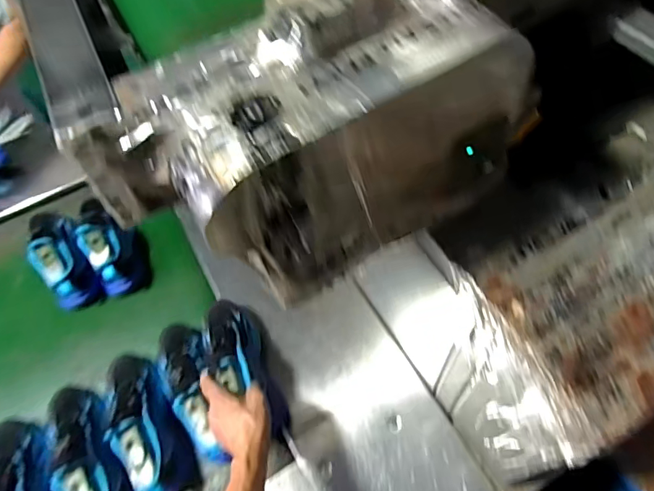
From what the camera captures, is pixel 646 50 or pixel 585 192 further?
pixel 585 192

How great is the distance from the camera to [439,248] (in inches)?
19.84

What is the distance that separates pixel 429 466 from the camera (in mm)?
774

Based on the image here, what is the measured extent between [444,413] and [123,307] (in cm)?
67.9

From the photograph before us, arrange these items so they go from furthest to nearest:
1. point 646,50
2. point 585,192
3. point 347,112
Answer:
point 585,192 → point 646,50 → point 347,112

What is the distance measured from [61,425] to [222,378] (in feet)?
1.143

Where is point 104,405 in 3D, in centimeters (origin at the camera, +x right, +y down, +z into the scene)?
(-39.2, 28.1, 88.3)

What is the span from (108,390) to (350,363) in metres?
0.440

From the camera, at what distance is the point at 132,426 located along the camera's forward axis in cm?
77.8

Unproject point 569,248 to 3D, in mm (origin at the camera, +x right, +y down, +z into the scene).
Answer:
(254, 3, 481)

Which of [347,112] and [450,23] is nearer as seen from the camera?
[347,112]

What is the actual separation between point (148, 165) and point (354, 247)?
187 mm

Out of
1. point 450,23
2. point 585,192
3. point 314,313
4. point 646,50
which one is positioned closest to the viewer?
point 450,23

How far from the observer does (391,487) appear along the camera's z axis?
0.768 metres

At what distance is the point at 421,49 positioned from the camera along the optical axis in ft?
1.017

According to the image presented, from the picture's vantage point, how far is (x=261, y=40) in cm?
32.2

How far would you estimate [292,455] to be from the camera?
2.660 ft

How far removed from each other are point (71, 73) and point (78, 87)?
0.052 feet

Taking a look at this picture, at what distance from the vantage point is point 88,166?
0.317 m

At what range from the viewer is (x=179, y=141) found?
0.310 meters

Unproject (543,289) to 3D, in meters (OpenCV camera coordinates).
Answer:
(0.215, 0.043, 0.459)

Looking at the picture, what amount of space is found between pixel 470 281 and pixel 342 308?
464 mm
